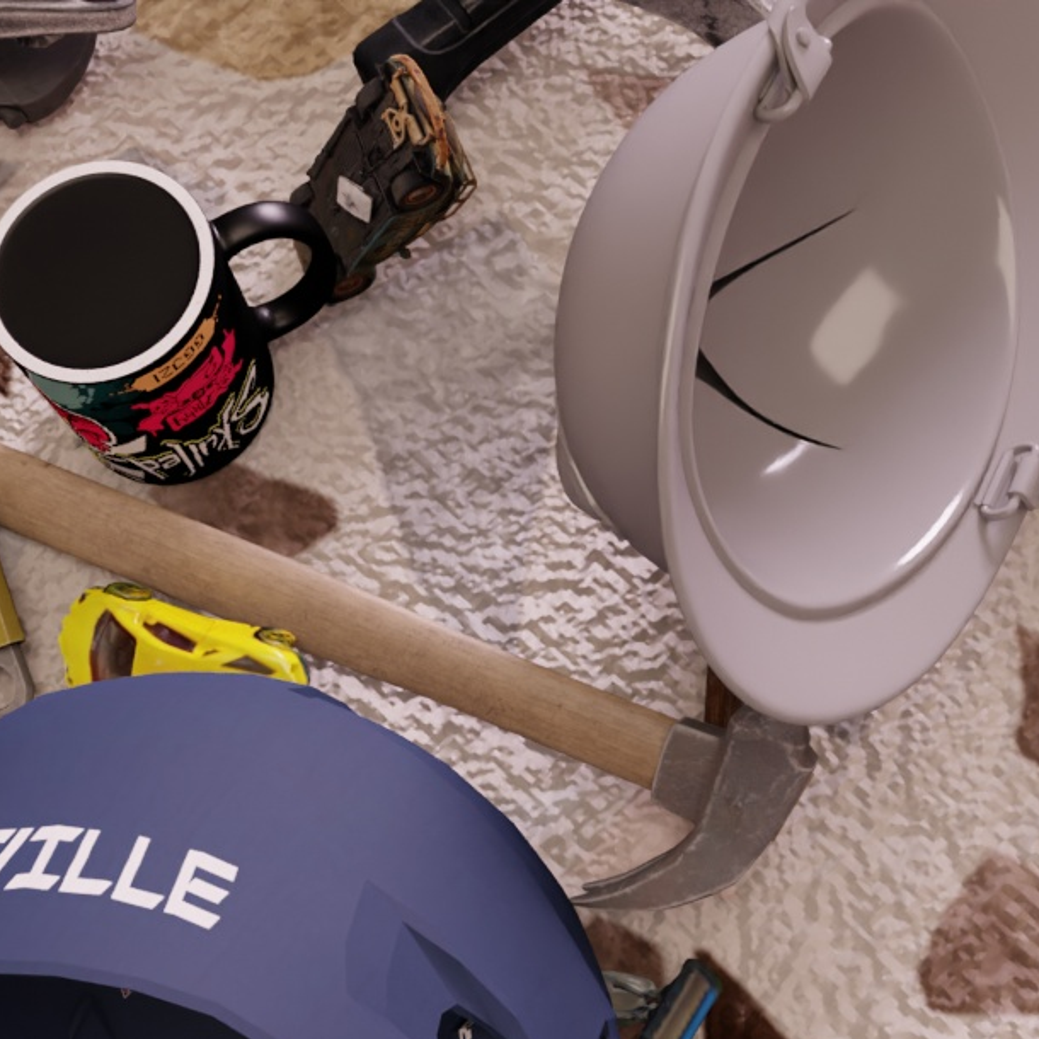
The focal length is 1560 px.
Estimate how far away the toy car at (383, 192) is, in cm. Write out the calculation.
Edges: (404, 54), (334, 302)
Actual span ≈ 9.5 cm
Span in the image = √((404 − 334)² + (302 − 54)²) = 258 px
Distance = focal length × actual span / span in the image = 1560 × 9.5 / 258 = 57.4 cm
